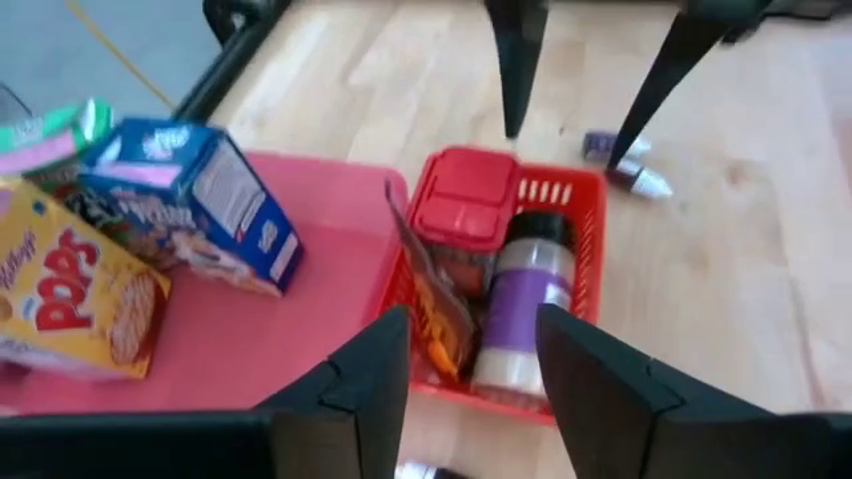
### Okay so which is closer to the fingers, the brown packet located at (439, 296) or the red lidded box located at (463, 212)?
The brown packet

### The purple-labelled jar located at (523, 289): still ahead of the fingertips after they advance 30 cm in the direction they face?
No

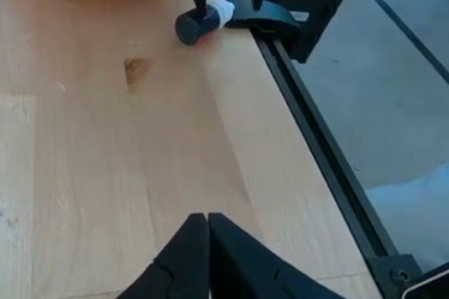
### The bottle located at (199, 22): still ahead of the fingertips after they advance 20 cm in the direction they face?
No

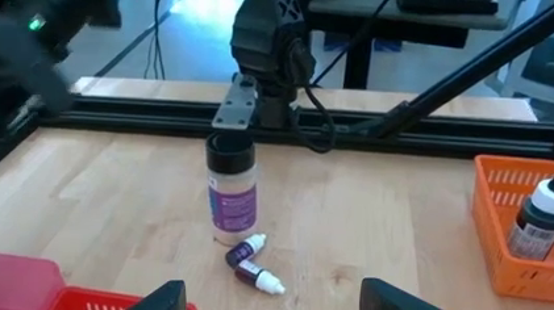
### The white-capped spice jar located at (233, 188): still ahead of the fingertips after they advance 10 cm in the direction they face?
Yes

